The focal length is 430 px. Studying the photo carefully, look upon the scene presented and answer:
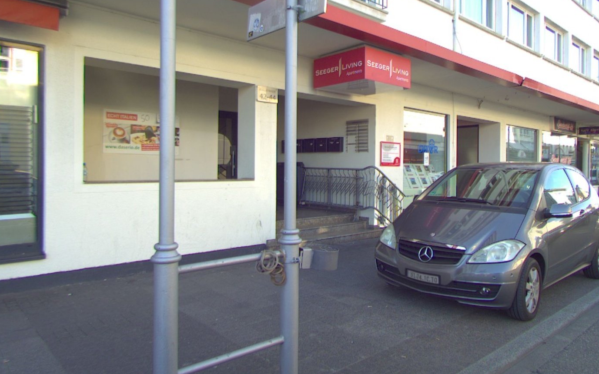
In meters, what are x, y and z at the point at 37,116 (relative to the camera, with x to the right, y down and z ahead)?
(-3.01, -0.78, 5.02)

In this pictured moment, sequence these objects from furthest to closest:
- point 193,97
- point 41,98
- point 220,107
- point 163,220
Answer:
point 220,107 > point 193,97 > point 163,220 > point 41,98

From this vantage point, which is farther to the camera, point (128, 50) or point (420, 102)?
point (420, 102)

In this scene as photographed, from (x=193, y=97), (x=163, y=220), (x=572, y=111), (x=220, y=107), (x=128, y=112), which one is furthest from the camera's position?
(x=572, y=111)

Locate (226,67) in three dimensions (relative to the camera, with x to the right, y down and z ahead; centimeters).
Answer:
(-111, -177, 657)

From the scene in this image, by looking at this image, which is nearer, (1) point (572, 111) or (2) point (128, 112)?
(2) point (128, 112)

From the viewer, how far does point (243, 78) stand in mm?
6785

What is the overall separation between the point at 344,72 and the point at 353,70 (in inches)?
7.0

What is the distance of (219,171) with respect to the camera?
8.79m

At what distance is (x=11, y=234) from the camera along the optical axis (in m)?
5.02

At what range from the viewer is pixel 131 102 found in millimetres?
7671

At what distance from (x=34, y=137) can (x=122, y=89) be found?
8.62ft

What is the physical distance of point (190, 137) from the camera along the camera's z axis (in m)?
8.42

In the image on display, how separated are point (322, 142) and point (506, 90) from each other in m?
5.15

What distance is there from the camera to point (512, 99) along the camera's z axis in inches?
494

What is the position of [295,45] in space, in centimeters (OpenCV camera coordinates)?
(-2, -87, 273)

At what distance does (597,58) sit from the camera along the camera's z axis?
1951cm

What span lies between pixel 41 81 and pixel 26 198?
4.37 ft

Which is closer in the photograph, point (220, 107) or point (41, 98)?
point (41, 98)

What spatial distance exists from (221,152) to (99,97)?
8.23 feet

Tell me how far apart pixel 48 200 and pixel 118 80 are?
310 cm

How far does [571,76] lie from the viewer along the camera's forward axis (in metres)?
16.5

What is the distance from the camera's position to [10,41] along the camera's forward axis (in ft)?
15.9
